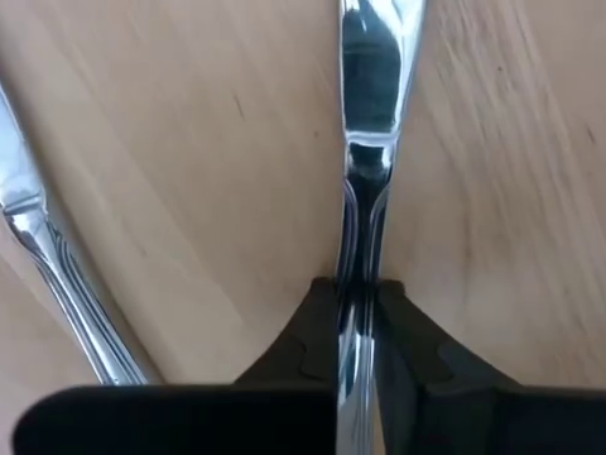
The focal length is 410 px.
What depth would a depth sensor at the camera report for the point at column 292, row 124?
approximately 2.8 inches
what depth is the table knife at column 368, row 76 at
approximately 2.7 inches
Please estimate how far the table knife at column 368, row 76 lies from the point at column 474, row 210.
approximately 1.2 inches
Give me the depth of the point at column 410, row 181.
approximately 2.9 inches
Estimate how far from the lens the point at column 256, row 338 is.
approximately 3.4 inches
